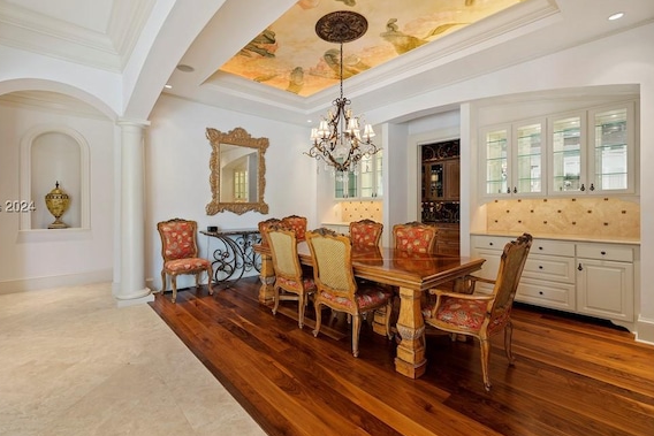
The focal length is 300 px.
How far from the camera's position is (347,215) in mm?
6754

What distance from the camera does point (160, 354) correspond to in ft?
8.38

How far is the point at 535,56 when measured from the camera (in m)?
3.33

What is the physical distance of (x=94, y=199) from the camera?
15.9 feet

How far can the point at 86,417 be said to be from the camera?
1810 mm

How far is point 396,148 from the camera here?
5.19m

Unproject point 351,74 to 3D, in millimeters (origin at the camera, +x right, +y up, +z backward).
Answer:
(347, 2090, -4342)

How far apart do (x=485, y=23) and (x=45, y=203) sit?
6.37 m

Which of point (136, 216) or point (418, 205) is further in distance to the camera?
point (418, 205)

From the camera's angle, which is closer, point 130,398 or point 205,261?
point 130,398

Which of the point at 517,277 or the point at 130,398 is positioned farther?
the point at 517,277

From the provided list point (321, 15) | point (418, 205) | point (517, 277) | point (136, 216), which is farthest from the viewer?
point (418, 205)

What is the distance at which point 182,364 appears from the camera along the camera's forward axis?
95.1 inches

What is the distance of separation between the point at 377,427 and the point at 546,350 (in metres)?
1.87

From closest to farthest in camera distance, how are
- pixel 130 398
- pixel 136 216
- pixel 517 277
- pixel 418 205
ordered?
pixel 130 398, pixel 517 277, pixel 136 216, pixel 418 205

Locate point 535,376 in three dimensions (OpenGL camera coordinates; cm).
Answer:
(152, -116, -232)

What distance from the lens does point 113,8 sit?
8.48 ft

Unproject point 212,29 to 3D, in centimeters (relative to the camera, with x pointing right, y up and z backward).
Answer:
(-103, 169, -262)

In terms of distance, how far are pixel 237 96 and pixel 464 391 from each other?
4.47m

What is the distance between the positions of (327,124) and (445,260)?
2.01 m

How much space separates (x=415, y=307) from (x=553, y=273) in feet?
7.55

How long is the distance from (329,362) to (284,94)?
4.03 meters

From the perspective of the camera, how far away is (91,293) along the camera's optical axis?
4.21 m
